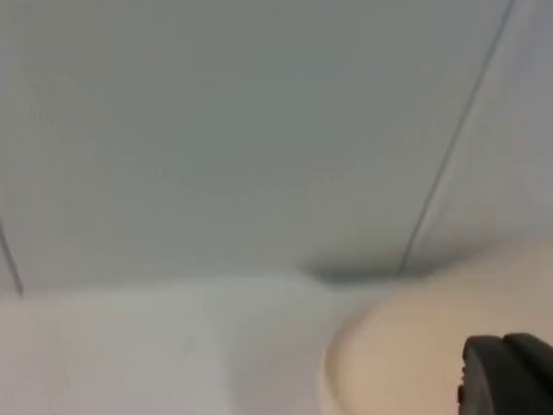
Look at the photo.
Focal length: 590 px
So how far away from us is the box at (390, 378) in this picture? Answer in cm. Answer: About 34.1 centimeters
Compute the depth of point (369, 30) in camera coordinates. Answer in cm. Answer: About 43.6 centimeters
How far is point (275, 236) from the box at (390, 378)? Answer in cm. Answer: About 25.7 centimeters
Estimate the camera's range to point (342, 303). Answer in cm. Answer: About 59.7 centimeters
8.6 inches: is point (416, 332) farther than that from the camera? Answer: Yep
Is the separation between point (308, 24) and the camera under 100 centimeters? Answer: Yep
